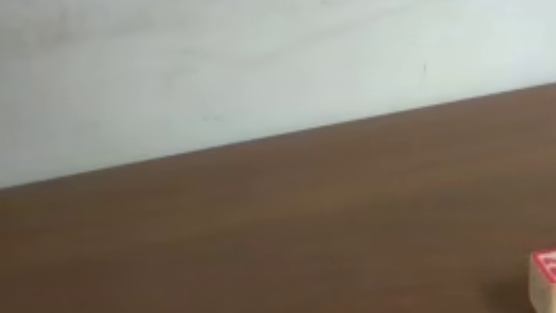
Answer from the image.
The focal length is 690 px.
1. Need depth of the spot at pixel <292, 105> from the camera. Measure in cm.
About 63.3 cm.
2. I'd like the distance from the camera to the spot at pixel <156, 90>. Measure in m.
I'd say 0.622 m.
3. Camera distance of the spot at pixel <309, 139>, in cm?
Maybe 61.6 cm.
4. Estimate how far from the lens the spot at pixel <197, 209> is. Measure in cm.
Around 53.8 cm.
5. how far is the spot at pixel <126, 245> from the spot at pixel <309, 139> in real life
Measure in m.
approx 0.194 m
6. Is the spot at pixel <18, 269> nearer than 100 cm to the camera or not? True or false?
True
